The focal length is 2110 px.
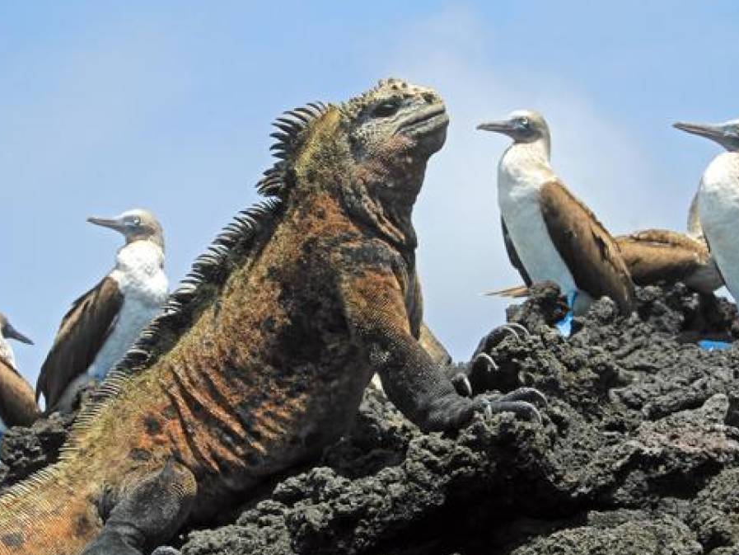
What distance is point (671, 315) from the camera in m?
15.7

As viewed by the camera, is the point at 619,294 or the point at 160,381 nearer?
the point at 160,381

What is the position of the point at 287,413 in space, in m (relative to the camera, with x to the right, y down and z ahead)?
(-0.38, 0.63, 9.71)

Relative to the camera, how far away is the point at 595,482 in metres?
8.90

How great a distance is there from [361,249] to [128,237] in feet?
33.4

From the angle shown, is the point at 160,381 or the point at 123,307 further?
the point at 123,307

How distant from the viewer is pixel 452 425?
9066 millimetres

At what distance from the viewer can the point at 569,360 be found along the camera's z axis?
9833 millimetres

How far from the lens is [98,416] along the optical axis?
390 inches

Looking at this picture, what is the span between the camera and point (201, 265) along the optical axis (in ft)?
33.4

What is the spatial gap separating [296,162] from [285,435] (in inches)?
52.9

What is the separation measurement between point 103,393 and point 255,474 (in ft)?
2.84

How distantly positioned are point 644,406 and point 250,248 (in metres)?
2.03

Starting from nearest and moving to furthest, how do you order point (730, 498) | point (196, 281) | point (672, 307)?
1. point (730, 498)
2. point (196, 281)
3. point (672, 307)

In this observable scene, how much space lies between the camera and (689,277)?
699 inches

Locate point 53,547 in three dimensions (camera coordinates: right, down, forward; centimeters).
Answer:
(-140, 119, 934)

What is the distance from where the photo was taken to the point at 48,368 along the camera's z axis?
696 inches

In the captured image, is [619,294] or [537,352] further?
[619,294]

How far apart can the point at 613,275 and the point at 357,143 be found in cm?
709

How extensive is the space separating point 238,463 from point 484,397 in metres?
1.28

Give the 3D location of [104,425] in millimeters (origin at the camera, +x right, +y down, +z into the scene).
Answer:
(-1233, 685, 9805)

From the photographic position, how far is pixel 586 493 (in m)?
8.88

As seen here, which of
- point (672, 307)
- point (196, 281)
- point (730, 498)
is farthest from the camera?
point (672, 307)
